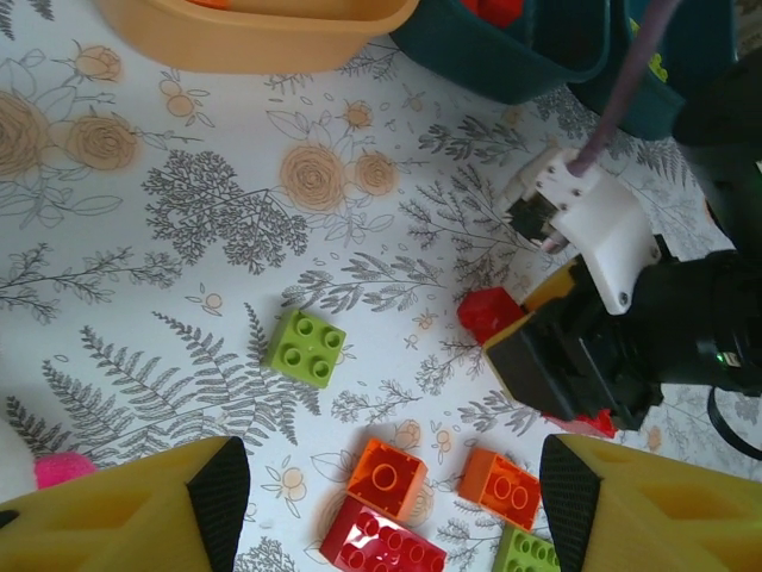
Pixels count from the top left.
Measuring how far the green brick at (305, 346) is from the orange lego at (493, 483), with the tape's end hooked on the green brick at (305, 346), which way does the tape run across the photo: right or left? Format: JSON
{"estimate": "right"}
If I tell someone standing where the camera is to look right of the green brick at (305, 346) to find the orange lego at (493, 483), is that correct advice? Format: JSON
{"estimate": "yes"}
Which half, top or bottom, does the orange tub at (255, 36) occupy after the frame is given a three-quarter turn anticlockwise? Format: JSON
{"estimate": "top"}
